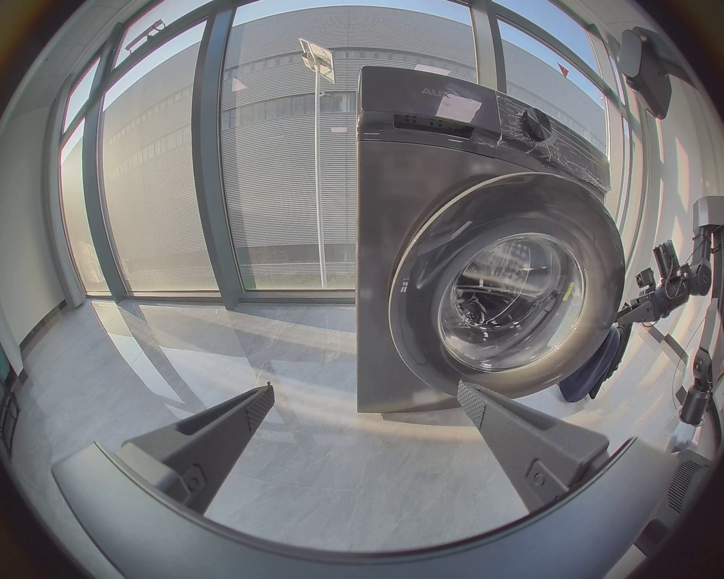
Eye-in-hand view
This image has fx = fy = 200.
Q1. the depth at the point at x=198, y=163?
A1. 68.6 cm

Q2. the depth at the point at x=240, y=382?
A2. 65.9 cm

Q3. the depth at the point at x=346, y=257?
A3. 111.6 cm

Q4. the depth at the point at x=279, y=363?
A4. 76.4 cm

